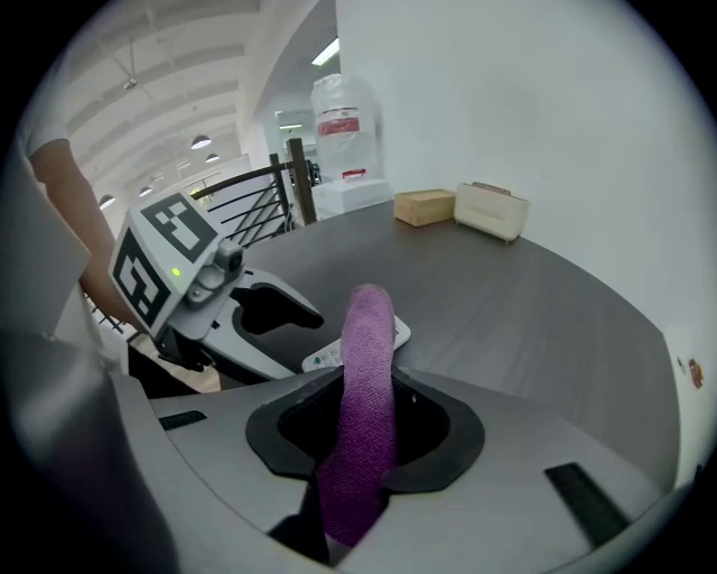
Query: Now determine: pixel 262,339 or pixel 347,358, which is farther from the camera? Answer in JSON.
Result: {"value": "pixel 262,339"}
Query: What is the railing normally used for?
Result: Keeping people from falling
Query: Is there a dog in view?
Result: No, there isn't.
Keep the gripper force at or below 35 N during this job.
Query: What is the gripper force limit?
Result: The gripper force limit is 35 N.
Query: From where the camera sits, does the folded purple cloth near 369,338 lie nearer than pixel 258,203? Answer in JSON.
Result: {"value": true}
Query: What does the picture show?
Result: A gripper holds a soft-looking purple item over a dark table, with a second gripper bearing black-and-white markers at left and boxes near a white wall.
